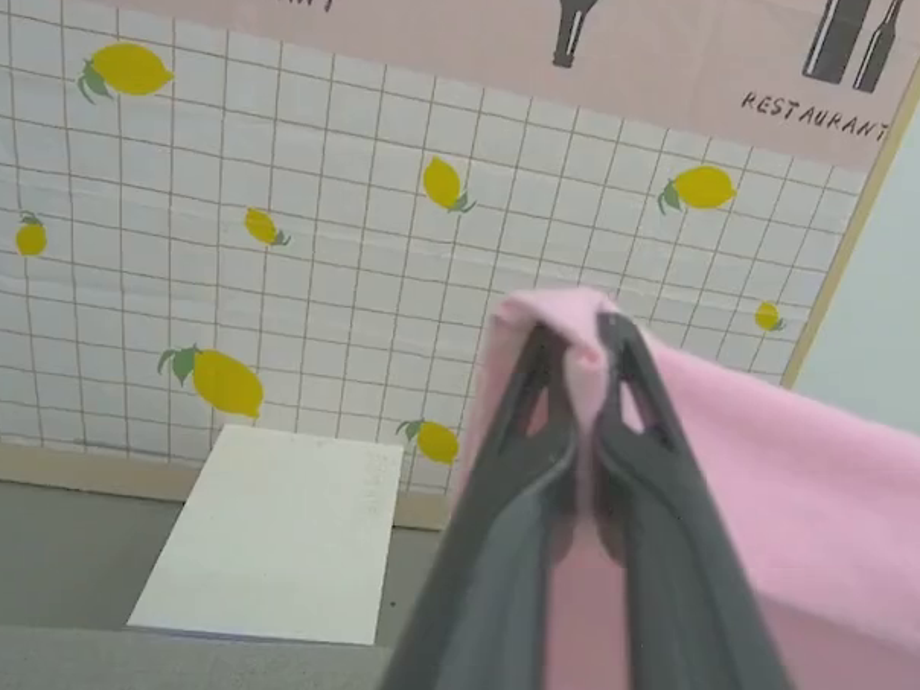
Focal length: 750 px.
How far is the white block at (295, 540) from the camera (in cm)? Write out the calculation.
True span ≈ 22.1 cm
Edges: (174, 524), (386, 553)
Apparent span = √((386 − 174)² + (553 − 524)²) = 214 px
Distance = focal length × true span / apparent span = 750 × 22.1 / 214 = 77.5 cm
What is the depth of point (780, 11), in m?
0.749
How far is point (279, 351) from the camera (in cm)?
86.8
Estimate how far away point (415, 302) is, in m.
0.854
